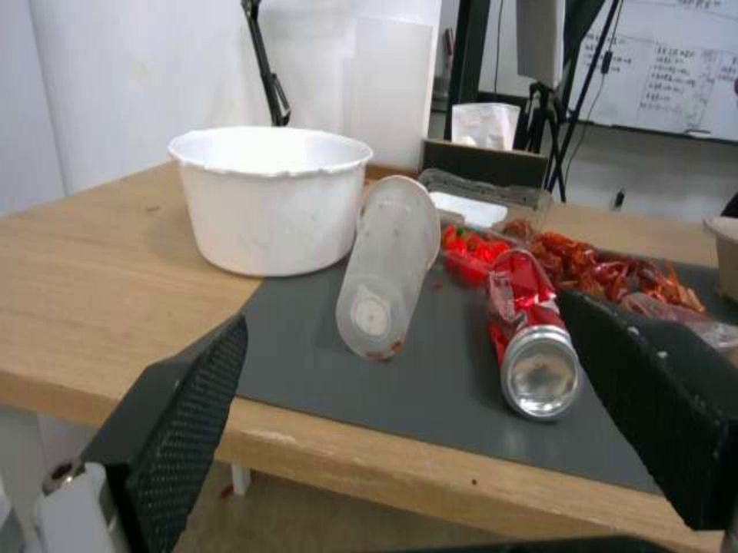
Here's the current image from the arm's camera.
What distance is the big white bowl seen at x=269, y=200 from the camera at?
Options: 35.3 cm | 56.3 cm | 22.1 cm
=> 35.3 cm
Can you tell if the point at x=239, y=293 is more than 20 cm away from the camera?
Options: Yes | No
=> Yes
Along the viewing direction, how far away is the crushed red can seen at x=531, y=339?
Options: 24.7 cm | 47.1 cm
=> 24.7 cm
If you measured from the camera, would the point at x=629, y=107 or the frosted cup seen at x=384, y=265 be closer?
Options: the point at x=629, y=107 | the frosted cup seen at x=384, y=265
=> the frosted cup seen at x=384, y=265
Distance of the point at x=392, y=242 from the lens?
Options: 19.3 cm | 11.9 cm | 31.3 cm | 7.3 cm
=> 31.3 cm
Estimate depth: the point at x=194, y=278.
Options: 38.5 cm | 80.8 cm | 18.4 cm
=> 38.5 cm
